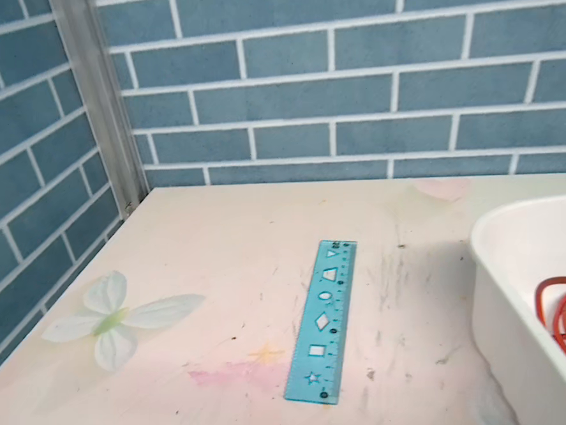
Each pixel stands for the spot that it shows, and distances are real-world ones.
Input: Estimate the distance that separates the spot at pixel (226, 80) and the spot at pixel (161, 387).
Output: Close to 0.337m.
Input: Assess if the spot at pixel (156, 80) is at a larger distance from the camera than the spot at pixel (161, 387). Answer yes or no.
Output: Yes.
Input: What's the distance to the spot at pixel (437, 164) from the camera position?
Output: 0.493m from the camera.
